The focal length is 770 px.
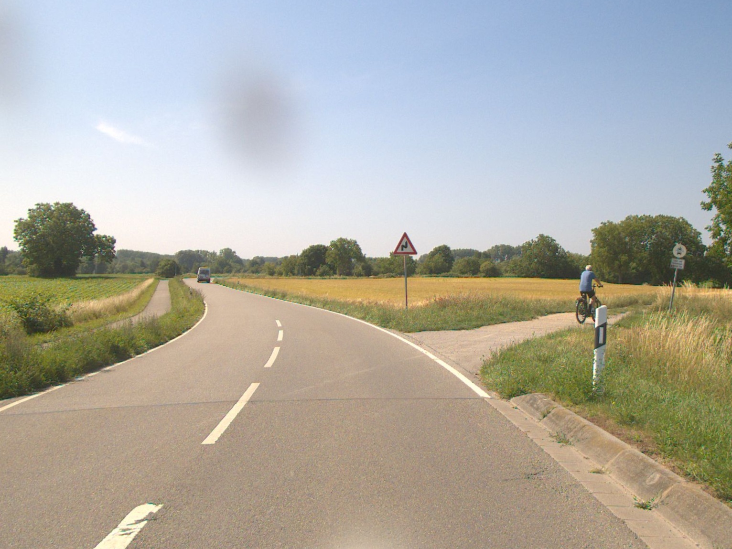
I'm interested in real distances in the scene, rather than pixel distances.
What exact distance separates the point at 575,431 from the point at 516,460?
45.4 inches

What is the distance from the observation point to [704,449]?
574 cm

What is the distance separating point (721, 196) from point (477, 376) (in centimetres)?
4049

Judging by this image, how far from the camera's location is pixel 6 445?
7.75 meters

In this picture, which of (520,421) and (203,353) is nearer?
(520,421)

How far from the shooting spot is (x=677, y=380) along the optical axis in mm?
9803

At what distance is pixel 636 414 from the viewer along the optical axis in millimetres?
7098

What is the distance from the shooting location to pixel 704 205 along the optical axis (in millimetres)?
49494

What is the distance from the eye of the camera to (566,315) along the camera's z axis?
26.7 metres

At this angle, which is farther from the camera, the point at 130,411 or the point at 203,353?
the point at 203,353

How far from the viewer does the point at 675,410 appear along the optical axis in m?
7.73

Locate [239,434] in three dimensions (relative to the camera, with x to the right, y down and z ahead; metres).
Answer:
(-1.24, 1.49, 7.62)

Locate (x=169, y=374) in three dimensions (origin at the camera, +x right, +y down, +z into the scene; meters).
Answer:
(-3.27, 1.59, 13.00)

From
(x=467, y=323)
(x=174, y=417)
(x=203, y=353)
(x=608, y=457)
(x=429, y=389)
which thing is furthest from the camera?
(x=467, y=323)

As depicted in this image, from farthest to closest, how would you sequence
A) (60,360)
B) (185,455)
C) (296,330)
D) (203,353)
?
(296,330) → (203,353) → (60,360) → (185,455)

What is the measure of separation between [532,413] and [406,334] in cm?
1153

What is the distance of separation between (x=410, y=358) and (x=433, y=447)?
7.42 m

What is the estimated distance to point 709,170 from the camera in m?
48.8

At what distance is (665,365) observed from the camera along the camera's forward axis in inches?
416

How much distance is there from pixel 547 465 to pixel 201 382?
661 centimetres

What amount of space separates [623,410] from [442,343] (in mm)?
9855

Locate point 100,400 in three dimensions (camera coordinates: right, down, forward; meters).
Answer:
(-3.54, 1.60, 10.45)

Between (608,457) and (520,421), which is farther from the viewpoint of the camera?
(520,421)
